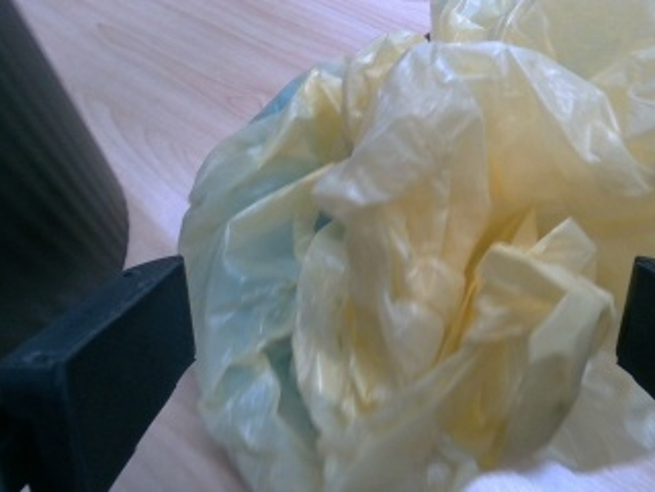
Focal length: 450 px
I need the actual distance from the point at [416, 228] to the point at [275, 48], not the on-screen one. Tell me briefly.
Approximately 0.263 m.
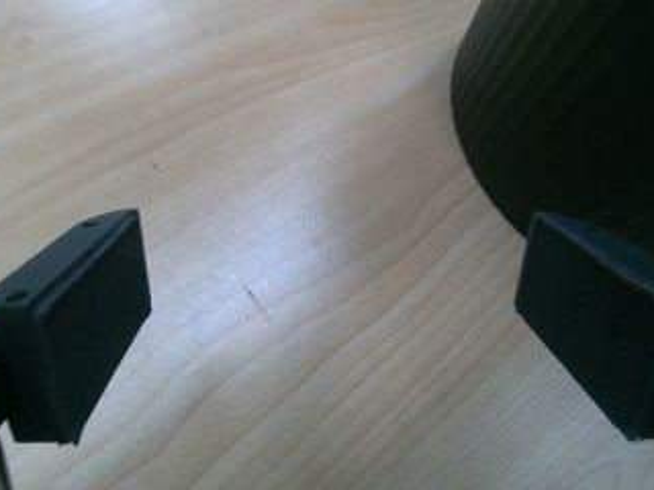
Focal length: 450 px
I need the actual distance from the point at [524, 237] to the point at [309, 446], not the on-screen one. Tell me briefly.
Approximately 0.131 m.
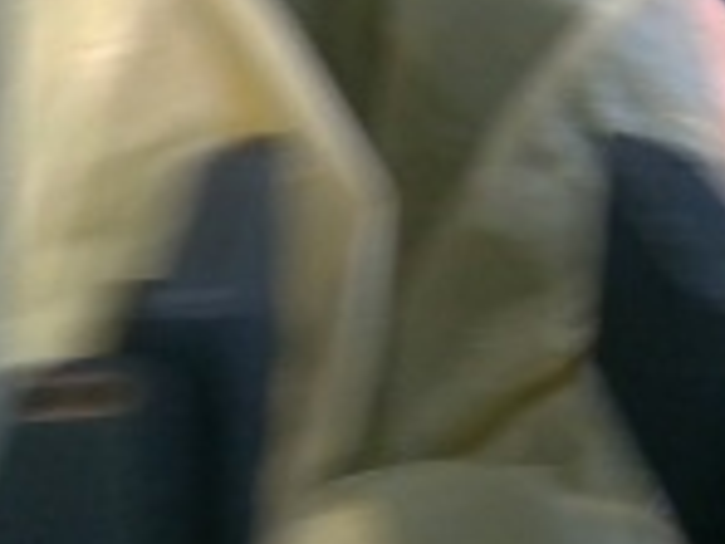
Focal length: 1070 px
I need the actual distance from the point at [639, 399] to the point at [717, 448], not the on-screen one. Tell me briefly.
Approximately 0.012 m.
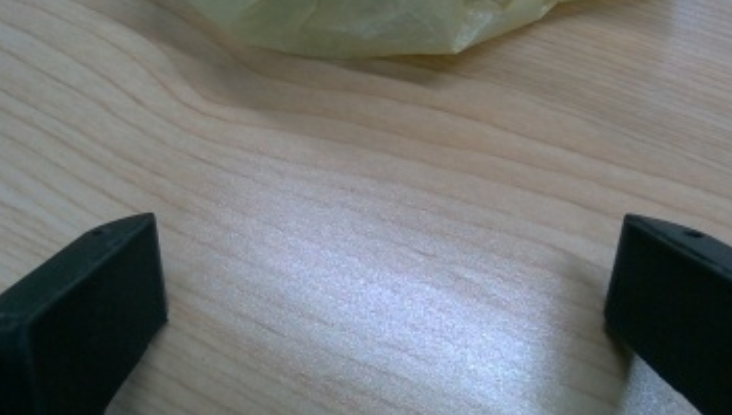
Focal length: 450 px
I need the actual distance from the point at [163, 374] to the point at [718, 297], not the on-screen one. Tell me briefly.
Approximately 0.100 m.
